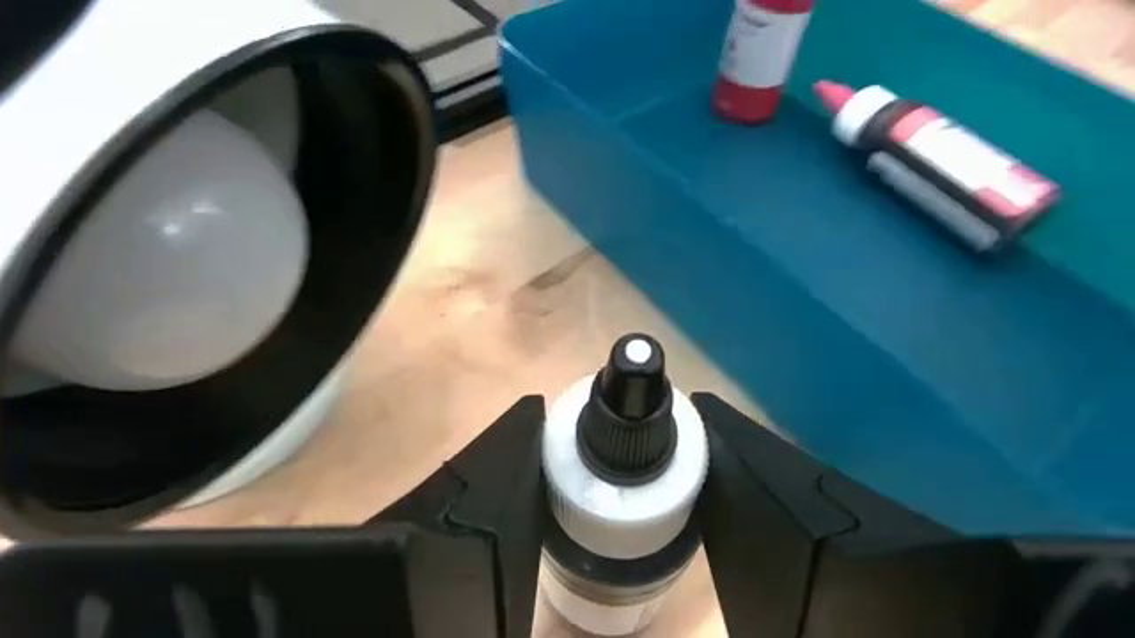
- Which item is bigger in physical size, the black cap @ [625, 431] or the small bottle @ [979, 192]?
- The small bottle.
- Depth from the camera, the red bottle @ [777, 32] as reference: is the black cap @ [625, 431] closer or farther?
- Closer.
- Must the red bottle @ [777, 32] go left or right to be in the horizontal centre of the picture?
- Left.
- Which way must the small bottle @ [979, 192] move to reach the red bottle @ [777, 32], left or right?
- Left.
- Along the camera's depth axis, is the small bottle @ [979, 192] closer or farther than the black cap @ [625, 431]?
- Farther.
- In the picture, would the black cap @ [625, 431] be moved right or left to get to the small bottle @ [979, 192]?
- Right.
